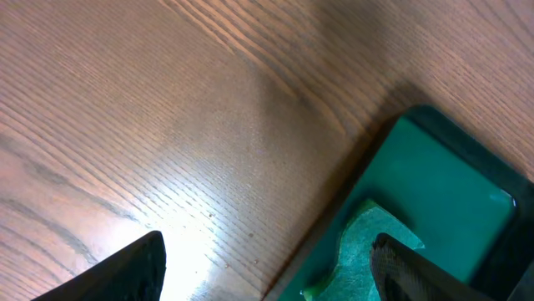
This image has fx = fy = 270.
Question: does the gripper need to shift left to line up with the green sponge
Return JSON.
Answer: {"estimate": false}

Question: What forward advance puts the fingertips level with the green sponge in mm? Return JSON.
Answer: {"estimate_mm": 100}

